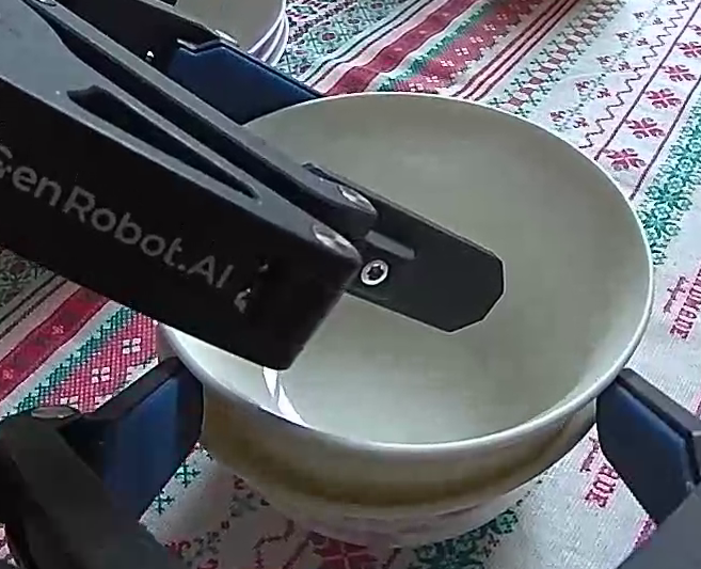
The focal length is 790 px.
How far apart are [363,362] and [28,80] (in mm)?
121

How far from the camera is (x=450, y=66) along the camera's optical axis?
1.185 ft

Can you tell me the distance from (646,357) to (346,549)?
4.39 inches

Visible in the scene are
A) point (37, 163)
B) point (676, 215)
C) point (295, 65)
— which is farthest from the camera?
point (295, 65)

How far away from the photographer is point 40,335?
0.26m

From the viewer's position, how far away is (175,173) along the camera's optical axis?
0.09 meters

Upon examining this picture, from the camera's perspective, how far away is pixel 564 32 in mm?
386

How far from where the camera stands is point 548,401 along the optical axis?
0.17 m

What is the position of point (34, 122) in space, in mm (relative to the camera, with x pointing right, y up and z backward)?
(-34, 17, -80)

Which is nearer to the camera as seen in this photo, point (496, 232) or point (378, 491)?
point (378, 491)

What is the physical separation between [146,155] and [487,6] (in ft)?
1.18

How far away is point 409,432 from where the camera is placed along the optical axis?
178mm

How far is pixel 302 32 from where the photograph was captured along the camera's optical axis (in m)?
0.39

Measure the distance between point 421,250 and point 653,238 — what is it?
6.72 inches

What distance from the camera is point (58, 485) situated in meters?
0.08

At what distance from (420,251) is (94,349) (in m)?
0.15

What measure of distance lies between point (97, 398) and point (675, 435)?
0.18 m

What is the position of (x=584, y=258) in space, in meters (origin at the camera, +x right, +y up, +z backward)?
(0.052, 0.005, -0.173)

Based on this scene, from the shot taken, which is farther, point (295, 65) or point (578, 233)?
point (295, 65)

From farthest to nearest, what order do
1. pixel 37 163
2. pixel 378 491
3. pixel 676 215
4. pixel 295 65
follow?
pixel 295 65, pixel 676 215, pixel 378 491, pixel 37 163

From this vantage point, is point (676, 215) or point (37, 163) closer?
point (37, 163)

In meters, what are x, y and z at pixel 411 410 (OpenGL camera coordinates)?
(0.014, -0.029, -0.181)

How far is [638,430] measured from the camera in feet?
0.39
